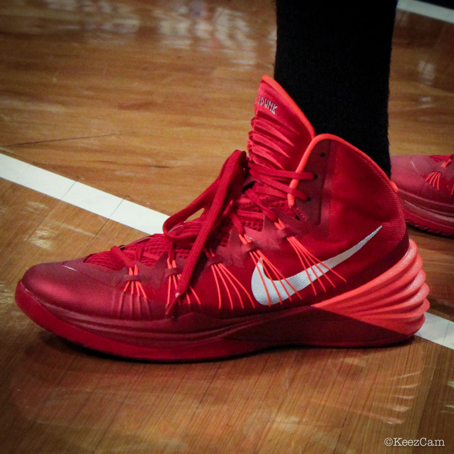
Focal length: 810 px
### Estimate the camera's range to the shoe tongue located at (278, 128).
1. 30 cm 2. 62 cm
2. 62 cm

### Does the shoe heel located at (385, 302) lie beyond 50 cm of the camera?
1. No 2. Yes
2. Yes

### What is the depth value of the rubber outsole located at (276, 329)?
1. 67 cm 2. 34 cm
1. 67 cm

### Camera distance of the white nike swoosh logo located at (298, 277)?
1. 116 cm 2. 36 cm 3. 209 cm 4. 65 cm
4. 65 cm

### how far away is the point at (341, 241) from the camera in this shot
1. 32 cm 2. 64 cm 3. 131 cm 4. 15 cm
2. 64 cm

### Let me know the depth of the point at (306, 369).
1. 67 cm 2. 130 cm
1. 67 cm

